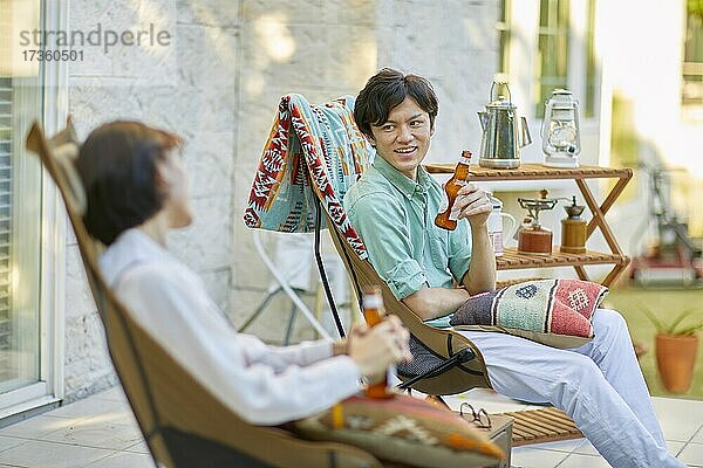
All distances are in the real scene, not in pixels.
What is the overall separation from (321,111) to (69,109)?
1.44m

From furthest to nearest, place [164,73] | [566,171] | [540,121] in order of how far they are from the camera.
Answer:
[540,121] > [164,73] > [566,171]

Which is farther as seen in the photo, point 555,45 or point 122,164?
point 555,45

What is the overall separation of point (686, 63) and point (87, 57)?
37.0ft

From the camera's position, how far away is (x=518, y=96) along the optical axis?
9.83 m

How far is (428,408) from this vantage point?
10.9 feet

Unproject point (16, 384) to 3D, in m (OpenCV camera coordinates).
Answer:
(-1.18, 0.53, 6.33)

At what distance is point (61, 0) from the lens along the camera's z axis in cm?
633

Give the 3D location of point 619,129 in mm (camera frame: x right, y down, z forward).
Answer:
(2243, -878, 15070)

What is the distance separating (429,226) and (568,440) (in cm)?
124

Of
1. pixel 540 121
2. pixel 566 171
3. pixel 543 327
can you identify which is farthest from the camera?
pixel 540 121

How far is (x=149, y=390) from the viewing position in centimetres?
313

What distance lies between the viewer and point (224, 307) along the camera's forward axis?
8.14m

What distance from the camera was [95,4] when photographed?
657cm

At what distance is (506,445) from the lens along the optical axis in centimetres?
471

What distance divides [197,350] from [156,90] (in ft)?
14.3

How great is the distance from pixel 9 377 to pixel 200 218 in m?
1.66

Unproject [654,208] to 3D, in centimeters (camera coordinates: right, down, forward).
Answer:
(238, -20, 1412)

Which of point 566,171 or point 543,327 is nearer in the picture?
point 543,327

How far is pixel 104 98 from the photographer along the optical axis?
6.73 meters

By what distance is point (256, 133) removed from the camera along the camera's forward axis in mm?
7944

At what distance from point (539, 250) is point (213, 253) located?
2.08m

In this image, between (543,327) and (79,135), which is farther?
(79,135)
